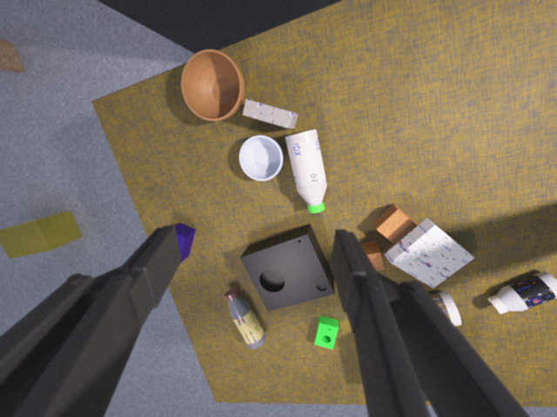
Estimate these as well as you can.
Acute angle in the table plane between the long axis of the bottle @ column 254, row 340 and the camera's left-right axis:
64 degrees
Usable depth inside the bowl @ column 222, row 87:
0.053 m
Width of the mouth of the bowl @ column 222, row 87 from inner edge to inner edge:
0.103 m
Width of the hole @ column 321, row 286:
0.021 m
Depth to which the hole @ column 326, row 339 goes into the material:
0.017 m
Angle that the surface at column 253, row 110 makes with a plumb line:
90 degrees
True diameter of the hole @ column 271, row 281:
0.053 m
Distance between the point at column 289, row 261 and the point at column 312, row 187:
0.154 m
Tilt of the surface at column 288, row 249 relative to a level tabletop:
0 degrees
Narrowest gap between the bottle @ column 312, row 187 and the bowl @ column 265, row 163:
0.012 m
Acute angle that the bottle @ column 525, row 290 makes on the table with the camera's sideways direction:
38 degrees
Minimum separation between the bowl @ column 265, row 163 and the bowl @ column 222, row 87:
0.049 m
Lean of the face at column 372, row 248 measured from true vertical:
0 degrees
